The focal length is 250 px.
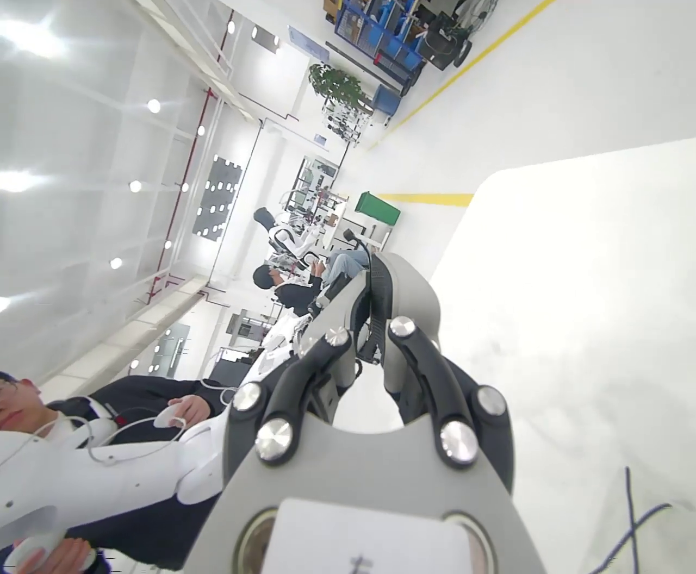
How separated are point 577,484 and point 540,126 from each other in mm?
1675

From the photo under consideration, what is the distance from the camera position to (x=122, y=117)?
4.107 m

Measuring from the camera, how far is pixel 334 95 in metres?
4.771

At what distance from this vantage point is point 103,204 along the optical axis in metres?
4.208

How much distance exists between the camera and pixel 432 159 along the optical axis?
8.165 feet

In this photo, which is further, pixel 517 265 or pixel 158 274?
pixel 158 274

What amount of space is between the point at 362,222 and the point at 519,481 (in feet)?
11.427

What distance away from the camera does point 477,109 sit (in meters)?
2.042

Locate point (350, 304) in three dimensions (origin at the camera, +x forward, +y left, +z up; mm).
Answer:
(106, 8, -15)

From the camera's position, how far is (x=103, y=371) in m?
4.302

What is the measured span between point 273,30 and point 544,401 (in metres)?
6.175

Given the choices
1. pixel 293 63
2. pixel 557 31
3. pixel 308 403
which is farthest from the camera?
pixel 293 63

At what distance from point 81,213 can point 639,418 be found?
6212mm

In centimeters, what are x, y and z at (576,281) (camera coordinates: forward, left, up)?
(29.4, -25.2, -1.5)

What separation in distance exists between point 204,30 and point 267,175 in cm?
277.0

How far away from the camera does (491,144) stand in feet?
5.511

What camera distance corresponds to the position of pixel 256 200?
6299 mm

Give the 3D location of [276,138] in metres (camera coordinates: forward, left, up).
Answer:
(6.199, 2.375, 3.334)

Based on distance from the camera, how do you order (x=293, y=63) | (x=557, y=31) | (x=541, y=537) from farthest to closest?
(x=293, y=63), (x=557, y=31), (x=541, y=537)

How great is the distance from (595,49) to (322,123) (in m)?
6.077

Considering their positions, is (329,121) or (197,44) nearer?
(197,44)

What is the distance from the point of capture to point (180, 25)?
4.036 m
